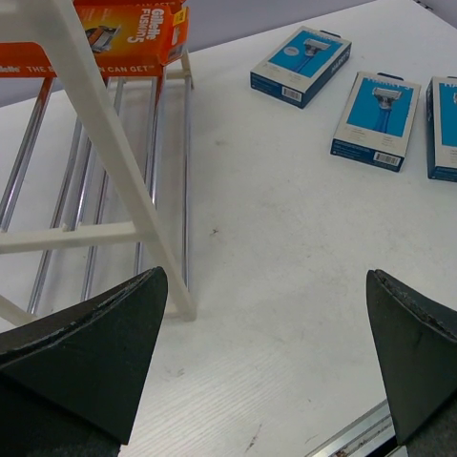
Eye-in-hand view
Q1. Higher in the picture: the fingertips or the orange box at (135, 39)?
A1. The orange box at (135, 39)

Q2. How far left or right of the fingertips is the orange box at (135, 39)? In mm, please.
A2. 149 millimeters to the left

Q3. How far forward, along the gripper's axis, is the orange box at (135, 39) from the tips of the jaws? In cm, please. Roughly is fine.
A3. Around 31 centimeters

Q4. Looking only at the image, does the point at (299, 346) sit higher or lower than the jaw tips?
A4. Lower

